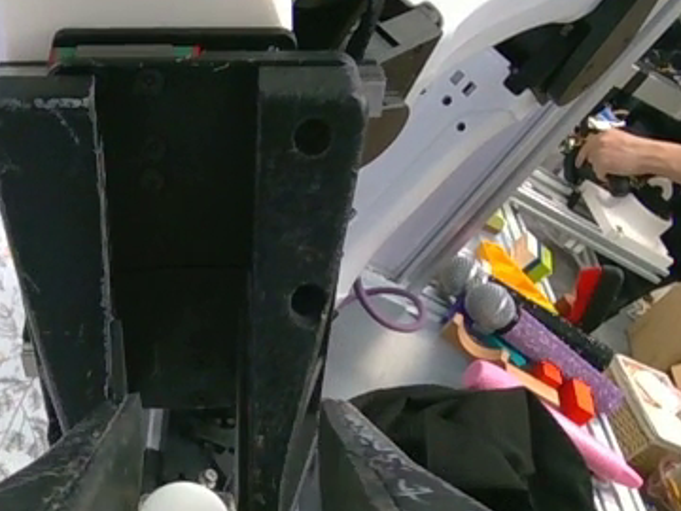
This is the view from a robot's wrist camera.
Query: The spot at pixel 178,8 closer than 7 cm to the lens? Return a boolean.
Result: false
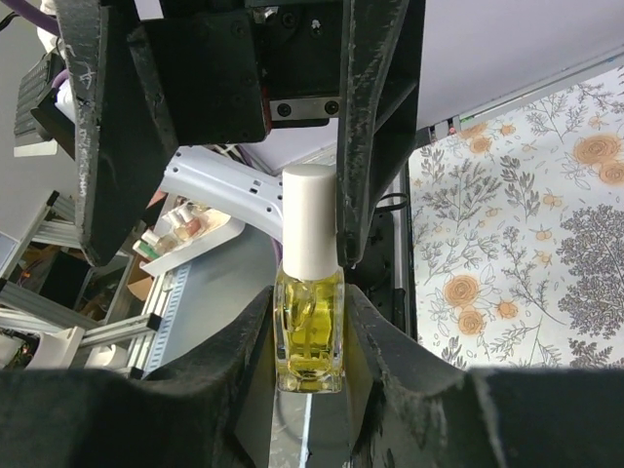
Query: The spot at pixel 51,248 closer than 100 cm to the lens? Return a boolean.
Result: false
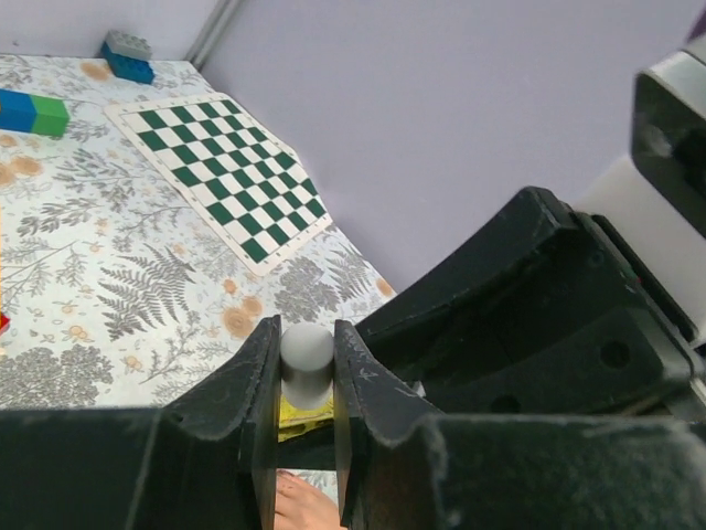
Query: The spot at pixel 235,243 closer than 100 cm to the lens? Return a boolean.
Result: true
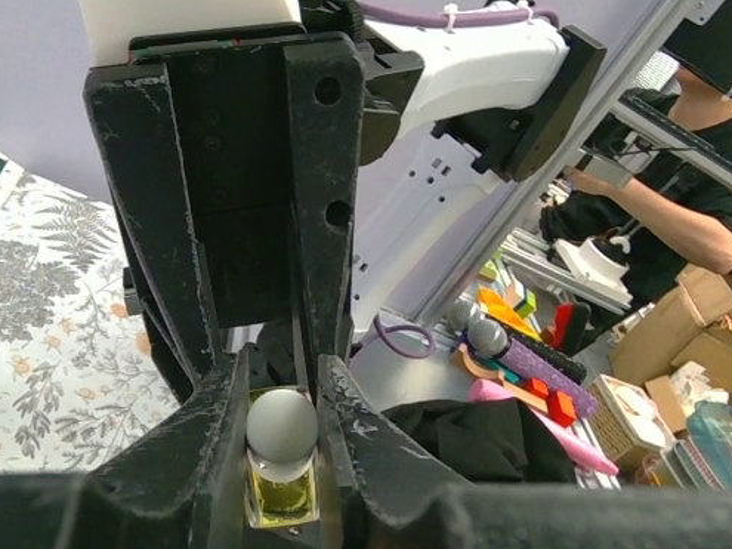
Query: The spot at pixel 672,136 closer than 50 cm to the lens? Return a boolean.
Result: false
